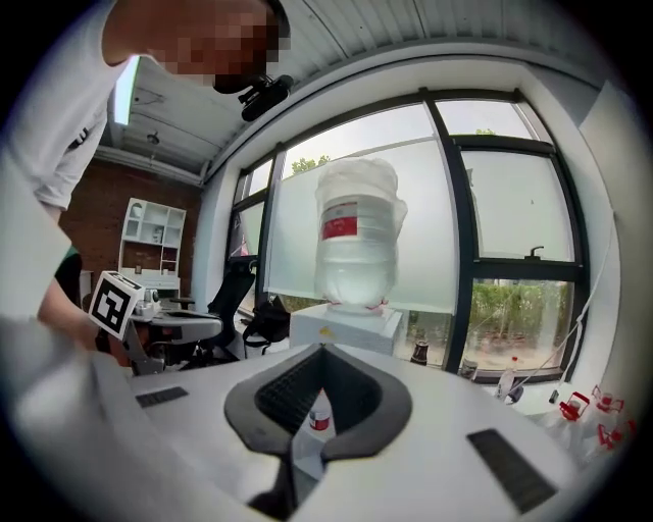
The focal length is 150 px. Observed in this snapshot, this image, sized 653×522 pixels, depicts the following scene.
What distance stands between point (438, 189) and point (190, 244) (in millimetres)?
3558

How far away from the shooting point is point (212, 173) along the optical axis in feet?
7.185

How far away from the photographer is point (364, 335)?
1.041ft

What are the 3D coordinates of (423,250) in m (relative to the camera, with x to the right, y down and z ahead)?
(0.569, -0.085, 0.814)

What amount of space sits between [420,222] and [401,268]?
305 mm

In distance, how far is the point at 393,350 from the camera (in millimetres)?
300

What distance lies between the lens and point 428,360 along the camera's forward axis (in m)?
0.737

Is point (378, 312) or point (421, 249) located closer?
point (378, 312)

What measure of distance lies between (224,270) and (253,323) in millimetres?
1339

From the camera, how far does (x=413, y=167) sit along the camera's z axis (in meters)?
0.864

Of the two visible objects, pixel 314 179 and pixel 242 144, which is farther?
pixel 242 144

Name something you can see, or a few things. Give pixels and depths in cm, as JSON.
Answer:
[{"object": "bottle", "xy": [354, 239], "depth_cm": 38.9}]

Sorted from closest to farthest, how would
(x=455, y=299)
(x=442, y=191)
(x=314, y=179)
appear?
(x=455, y=299) < (x=442, y=191) < (x=314, y=179)

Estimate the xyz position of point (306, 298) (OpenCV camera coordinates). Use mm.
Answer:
(-167, 280, 1265)

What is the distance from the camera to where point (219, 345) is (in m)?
1.013

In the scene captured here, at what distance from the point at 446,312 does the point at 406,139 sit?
4.032 feet

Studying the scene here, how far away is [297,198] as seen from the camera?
140.8cm

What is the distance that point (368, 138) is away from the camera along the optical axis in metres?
1.070
